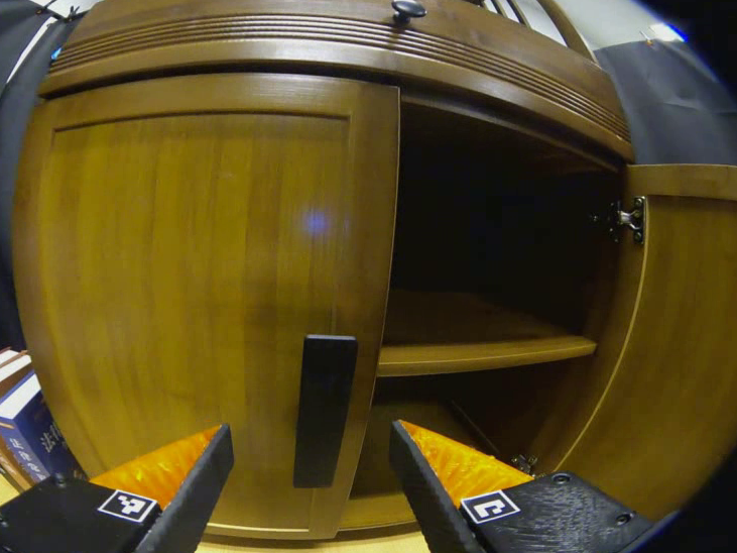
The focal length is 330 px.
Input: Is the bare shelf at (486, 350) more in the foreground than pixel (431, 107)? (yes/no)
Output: no
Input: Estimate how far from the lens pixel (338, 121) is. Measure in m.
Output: 0.182 m
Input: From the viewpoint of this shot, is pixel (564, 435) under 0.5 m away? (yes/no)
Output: yes
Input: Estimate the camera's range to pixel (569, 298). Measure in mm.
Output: 339 mm
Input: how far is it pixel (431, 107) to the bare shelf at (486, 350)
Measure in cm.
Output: 22.8 cm
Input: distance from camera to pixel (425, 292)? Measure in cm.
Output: 50.0 cm
